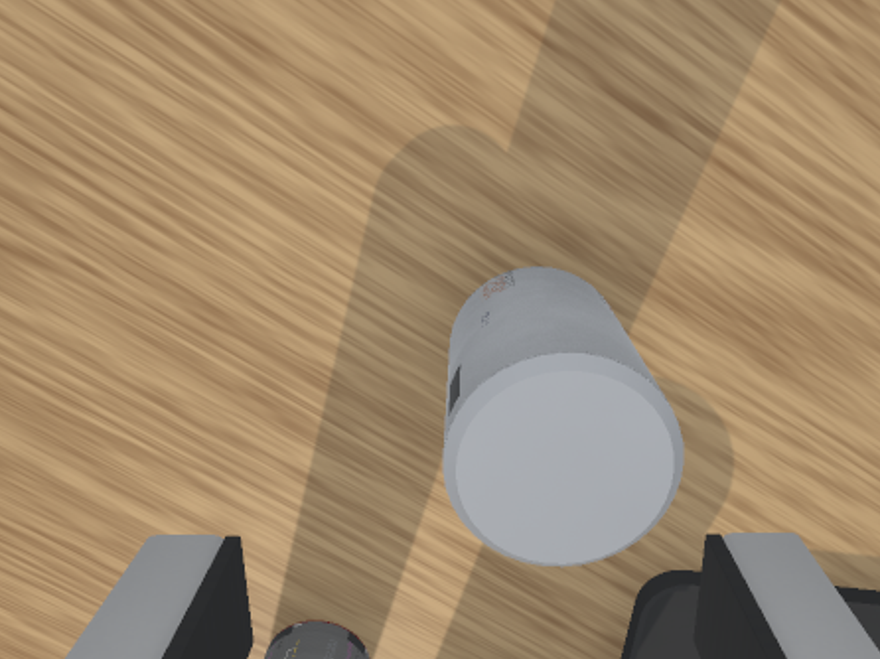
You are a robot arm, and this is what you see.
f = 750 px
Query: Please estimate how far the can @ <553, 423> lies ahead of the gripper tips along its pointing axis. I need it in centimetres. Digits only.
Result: 10.6
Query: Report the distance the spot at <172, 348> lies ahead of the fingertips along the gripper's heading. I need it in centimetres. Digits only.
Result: 21.5
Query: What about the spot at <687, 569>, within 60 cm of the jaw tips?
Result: Yes
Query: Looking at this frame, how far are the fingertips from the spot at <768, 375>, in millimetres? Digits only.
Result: 260
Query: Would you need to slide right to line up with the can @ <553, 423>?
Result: Yes
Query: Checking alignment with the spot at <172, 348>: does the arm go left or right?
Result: left
